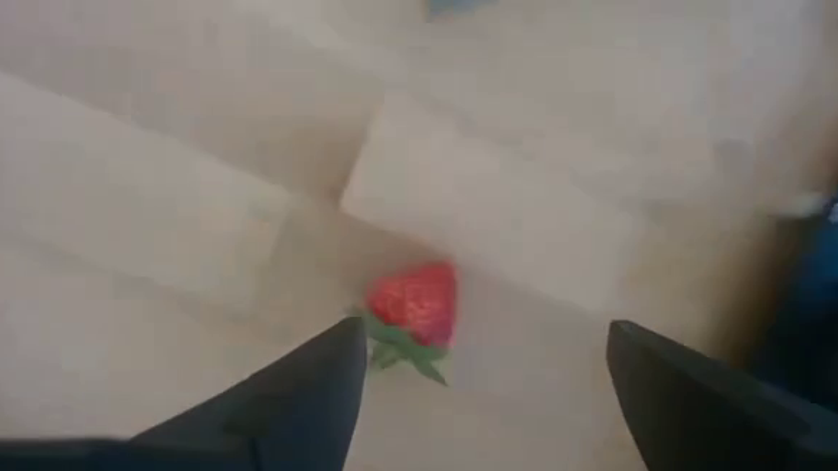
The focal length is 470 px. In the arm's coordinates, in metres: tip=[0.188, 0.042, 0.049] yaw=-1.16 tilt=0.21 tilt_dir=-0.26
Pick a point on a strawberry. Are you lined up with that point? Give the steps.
Strawberry: pixel (412, 306)
Going straight down, the gripper lands at: (462, 276)
Offset right in the picture ~ -0.019 m
Offset up in the picture ~ -0.001 m
Picture right, in the arm's axes = (cos(yaw), sin(yaw)) = (cos(-1.16), sin(-1.16)) = (0.399, -0.917)
Picture up, in the arm's axes = (-sin(yaw), cos(yaw)) = (0.917, 0.399)
Move = offset right * picture right + offset up * picture up = -0.019 * (0.399, -0.917) + (-0.001) * (0.917, 0.399) = (-0.008, 0.017) m
New position = tip + move = (0.188, 0.042) + (-0.008, 0.017) = (0.180, 0.059) m
Distance to move = sqrt((-0.008)**2 + 0.017**2) = 0.019 m
Lined up (within 0.02 m)? 0.019 < 0.02, so yes
